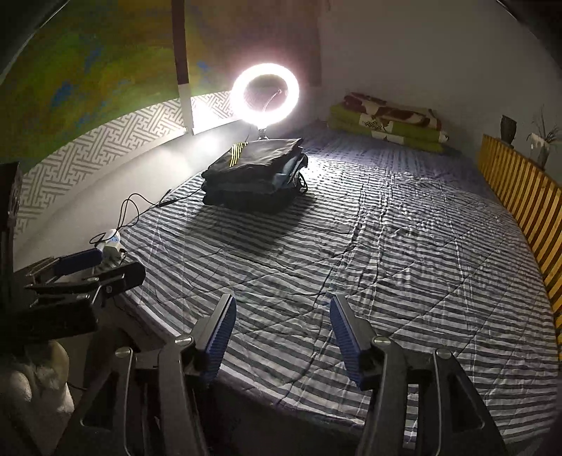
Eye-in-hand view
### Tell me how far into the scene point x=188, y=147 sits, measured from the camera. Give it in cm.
77.0

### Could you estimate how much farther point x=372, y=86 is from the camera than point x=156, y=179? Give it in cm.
66.3

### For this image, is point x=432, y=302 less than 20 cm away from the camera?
No

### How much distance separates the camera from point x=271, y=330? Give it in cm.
33.7

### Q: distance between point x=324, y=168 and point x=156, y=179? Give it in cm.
65.9

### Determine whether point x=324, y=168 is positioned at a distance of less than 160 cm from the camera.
Yes

